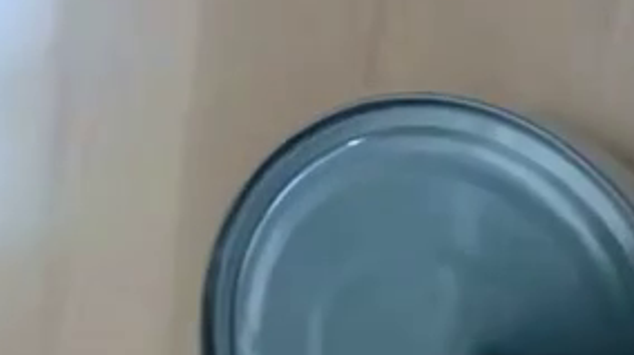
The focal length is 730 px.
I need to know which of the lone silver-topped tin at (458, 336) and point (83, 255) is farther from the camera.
Point (83, 255) is further away.
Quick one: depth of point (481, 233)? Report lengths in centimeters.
Roughly 10.6 centimeters.
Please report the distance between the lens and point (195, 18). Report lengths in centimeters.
17.2 centimeters or so.
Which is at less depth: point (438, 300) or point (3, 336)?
point (438, 300)
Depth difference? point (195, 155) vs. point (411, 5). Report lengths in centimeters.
3.3 centimeters farther.
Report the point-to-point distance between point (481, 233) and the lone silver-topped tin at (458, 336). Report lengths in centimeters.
Roughly 1.6 centimeters in a straight line.
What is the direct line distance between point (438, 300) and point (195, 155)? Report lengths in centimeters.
That's roughly 8.3 centimeters.
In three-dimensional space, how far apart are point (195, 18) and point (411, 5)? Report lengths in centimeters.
Just about 5.4 centimeters.
